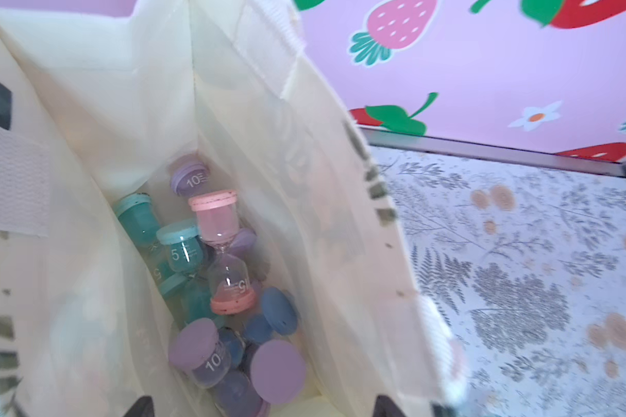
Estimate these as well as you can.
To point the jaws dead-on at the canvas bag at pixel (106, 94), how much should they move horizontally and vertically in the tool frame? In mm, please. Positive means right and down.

(-86, -57)

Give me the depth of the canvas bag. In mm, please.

185

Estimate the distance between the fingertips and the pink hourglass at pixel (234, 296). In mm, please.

202

